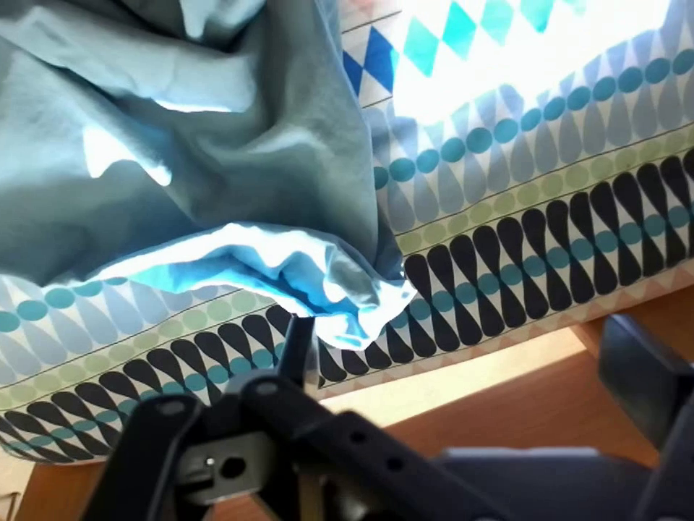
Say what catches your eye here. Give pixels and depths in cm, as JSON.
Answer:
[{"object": "cloth", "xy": [272, 152], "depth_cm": 29.7}]

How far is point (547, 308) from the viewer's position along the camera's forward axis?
0.421m

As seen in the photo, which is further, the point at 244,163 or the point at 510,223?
the point at 510,223

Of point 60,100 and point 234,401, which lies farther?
point 60,100

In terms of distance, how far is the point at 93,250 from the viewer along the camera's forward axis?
13.06 inches

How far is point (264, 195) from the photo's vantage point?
1.035ft

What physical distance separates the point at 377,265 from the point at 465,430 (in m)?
0.194

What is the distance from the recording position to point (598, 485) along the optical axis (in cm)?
8.7

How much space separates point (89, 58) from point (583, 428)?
0.396 meters

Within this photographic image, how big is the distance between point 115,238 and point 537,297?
30.9 cm

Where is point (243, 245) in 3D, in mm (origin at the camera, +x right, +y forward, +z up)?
(-61, 319, 9)

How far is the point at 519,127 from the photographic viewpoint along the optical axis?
1.185 feet

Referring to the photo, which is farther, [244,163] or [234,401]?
[244,163]

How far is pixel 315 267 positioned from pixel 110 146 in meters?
0.131

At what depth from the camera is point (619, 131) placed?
0.379 meters

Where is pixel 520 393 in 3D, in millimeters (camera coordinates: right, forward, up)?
(146, 439, -111)

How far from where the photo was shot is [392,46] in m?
0.317

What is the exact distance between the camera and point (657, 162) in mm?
395
